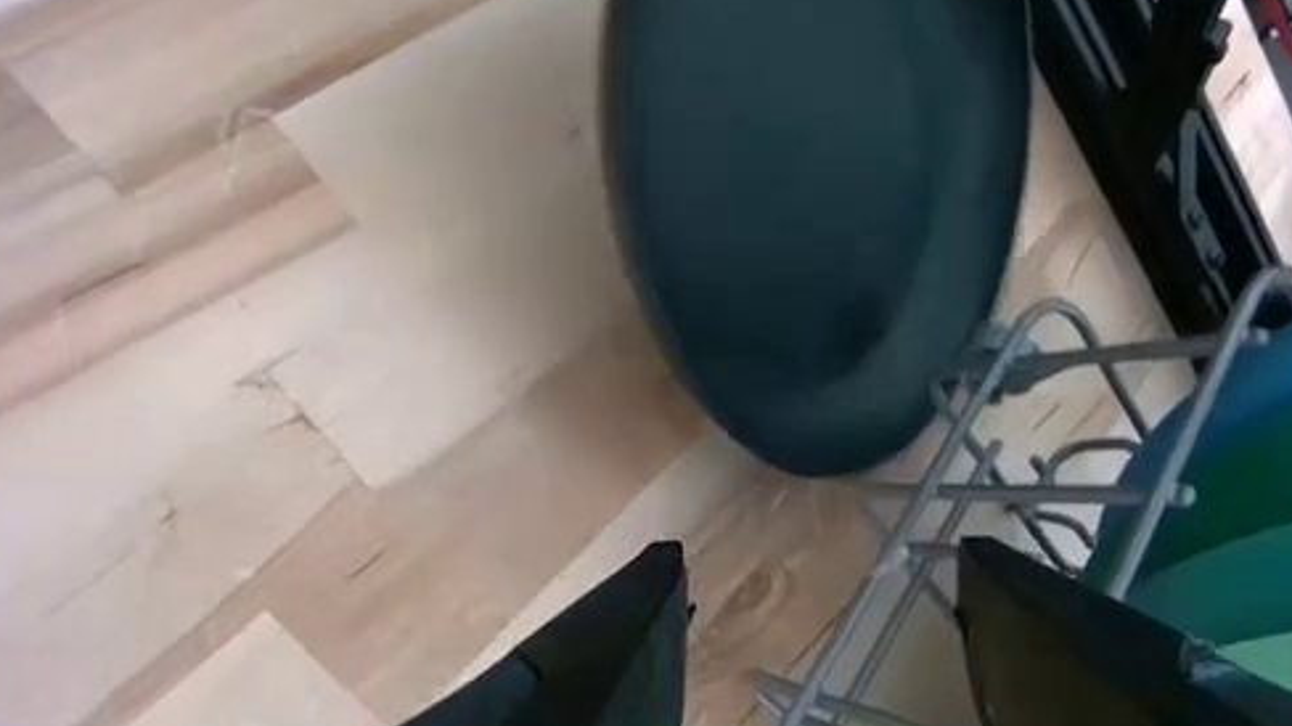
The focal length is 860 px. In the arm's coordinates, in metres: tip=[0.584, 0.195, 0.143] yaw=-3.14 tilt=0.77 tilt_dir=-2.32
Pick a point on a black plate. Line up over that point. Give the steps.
Black plate: at (853, 133)
Where the gripper would land: (486, 568)
Error right in the picture: about 0.100 m
Error up in the picture: about 0.137 m
Picture right, in the arm's axes = (cos(yaw), sin(yaw)) = (cos(-3.14), sin(-3.14)) = (-1.000, -0.002)
Picture up, in the arm's axes = (-sin(yaw), cos(yaw)) = (0.002, -1.000)
Move = error right * picture right + error up * picture up = 0.100 * (-1.000, -0.002) + 0.137 * (0.002, -1.000) = (-0.100, -0.137) m
Goal = tip + move = (0.584, 0.195) + (-0.100, -0.137) = (0.484, 0.058) m
Length of the move = sqrt((-0.100)^2 + (-0.137)^2) = 0.170 m
Lined up to begin with (within 0.02 m)? 0.170 >= 0.02, so no
